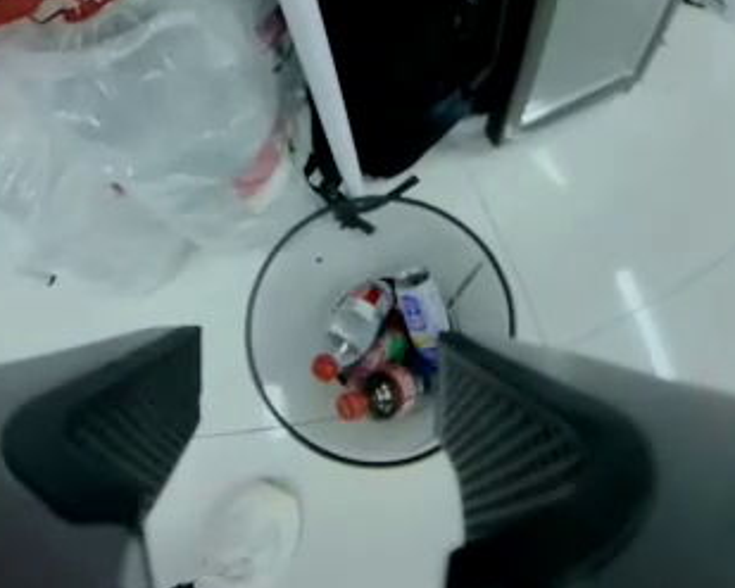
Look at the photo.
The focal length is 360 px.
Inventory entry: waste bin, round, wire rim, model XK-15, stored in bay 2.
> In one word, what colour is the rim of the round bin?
Black
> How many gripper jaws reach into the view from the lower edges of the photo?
There are two gripper jaws.
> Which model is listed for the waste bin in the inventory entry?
Model XK-15
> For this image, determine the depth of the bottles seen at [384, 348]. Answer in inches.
19.9
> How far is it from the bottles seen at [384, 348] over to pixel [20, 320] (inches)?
32.5
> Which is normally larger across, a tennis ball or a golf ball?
A tennis ball
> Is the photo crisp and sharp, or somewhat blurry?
Somewhat blurry
